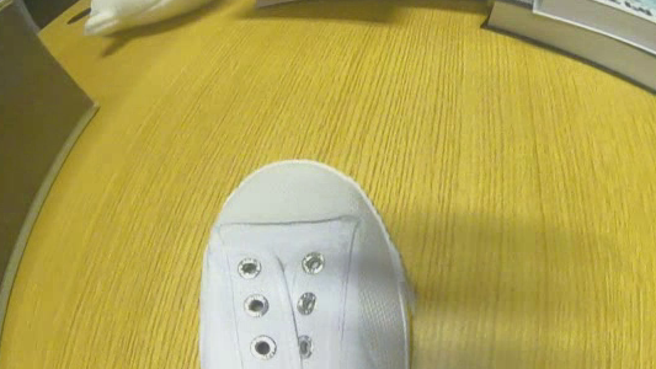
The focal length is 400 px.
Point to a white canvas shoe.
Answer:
(304, 336)

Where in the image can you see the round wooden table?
[575,250]

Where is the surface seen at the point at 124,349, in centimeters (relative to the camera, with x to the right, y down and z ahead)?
(-12.2, 9.9, 19.4)

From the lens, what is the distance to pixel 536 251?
7.27 inches

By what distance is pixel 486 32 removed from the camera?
30.1 cm

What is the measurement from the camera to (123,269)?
0.742 feet

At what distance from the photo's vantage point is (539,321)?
0.16 meters

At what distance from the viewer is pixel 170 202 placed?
0.25 m

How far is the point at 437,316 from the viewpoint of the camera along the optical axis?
0.576 feet

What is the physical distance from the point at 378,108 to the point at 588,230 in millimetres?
155

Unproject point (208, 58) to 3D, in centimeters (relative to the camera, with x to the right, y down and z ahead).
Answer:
(-11.0, -13.7, 34.6)

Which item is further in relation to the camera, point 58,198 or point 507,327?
point 58,198

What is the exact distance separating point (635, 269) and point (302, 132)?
0.22 meters

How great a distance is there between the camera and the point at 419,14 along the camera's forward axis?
328 mm

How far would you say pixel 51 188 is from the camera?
0.960 feet

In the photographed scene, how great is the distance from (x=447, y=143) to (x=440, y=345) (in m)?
0.13

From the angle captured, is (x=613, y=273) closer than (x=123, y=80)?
Yes

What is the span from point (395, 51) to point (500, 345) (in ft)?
0.82

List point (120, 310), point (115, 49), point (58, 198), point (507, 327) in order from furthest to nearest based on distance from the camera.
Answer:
point (115, 49)
point (58, 198)
point (120, 310)
point (507, 327)
